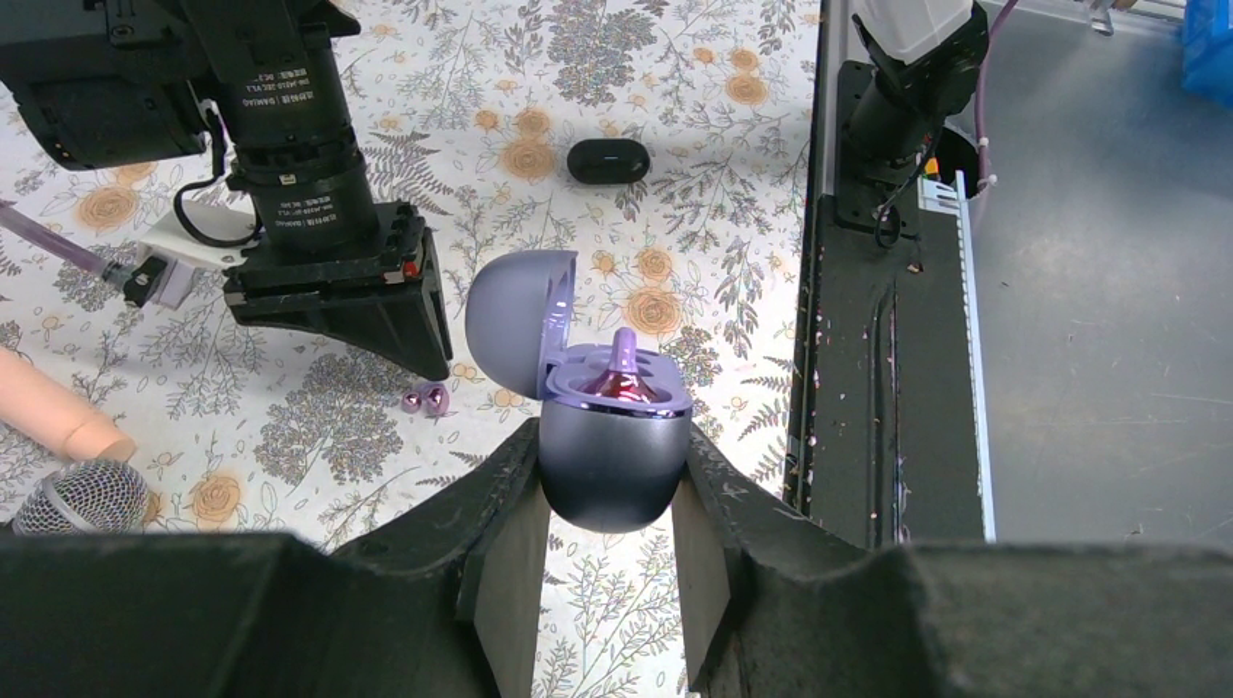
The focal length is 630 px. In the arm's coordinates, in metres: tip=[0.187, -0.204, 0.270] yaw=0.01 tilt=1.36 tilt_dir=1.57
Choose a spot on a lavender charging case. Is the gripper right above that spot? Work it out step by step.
Lavender charging case: pixel (614, 442)
Spot straight below the gripper: (610, 434)
Gap right in the image ≈ -0.002 m
Gap up in the image ≈ -0.018 m
Image right, in the arm's axes = (cos(yaw), sin(yaw)) = (cos(0.01), sin(0.01)) = (1.000, 0.010)
Image up, in the arm's axes = (-sin(yaw), cos(yaw)) = (-0.010, 1.000)
Move = gap right × image right + gap up × image up = -0.002 × (1.000, 0.010) + (-0.018) × (-0.010, 1.000) = (-0.002, -0.018) m
Goal = tip + move = (0.187, -0.204) + (-0.002, -0.018) = (0.185, -0.222) m
Distance to move = √((-0.002)² + (-0.018)²) = 0.018 m
Lined up (within 0.02 m)? 0.018 < 0.02, so yes
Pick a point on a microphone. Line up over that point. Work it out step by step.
Microphone: pixel (87, 500)
Spot straight below the gripper: (610, 434)
Gap right in the image ≈ -0.265 m
Gap up in the image ≈ 0.032 m, ignoring height (the point only appears below the landing spot because of the viewpoint)
Image right, in the arm's axes = (cos(yaw), sin(yaw)) = (cos(0.01), sin(0.01)) = (1.000, 0.010)
Image up, in the arm's axes = (-sin(yaw), cos(yaw)) = (-0.010, 1.000)
Move = gap right × image right + gap up × image up = -0.265 × (1.000, 0.010) + 0.032 × (-0.010, 1.000) = (-0.265, 0.029) m
Goal = tip + move = (0.187, -0.204) + (-0.265, 0.029) = (-0.078, -0.175) m
Distance to move = √((-0.265)² + 0.029²) = 0.267 m
Already lined up (within 0.02 m)? 0.267 ≥ 0.02, so no
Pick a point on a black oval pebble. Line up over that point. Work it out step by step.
Black oval pebble: pixel (609, 160)
Spot straight below the gripper: (610, 434)
Gap right in the image ≈ 0.011 m
Gap up in the image ≈ 0.317 m
Image right, in the arm's axes = (cos(yaw), sin(yaw)) = (cos(0.01), sin(0.01)) = (1.000, 0.010)
Image up, in the arm's axes = (-sin(yaw), cos(yaw)) = (-0.010, 1.000)
Move = gap right × image right + gap up × image up = 0.011 × (1.000, 0.010) + 0.317 × (-0.010, 1.000) = (0.008, 0.317) m
Goal = tip + move = (0.187, -0.204) + (0.008, 0.317) = (0.195, 0.113) m
Distance to move = √(0.008² + 0.317²) = 0.317 m
Already lined up (within 0.02 m)? 0.317 ≥ 0.02, so no
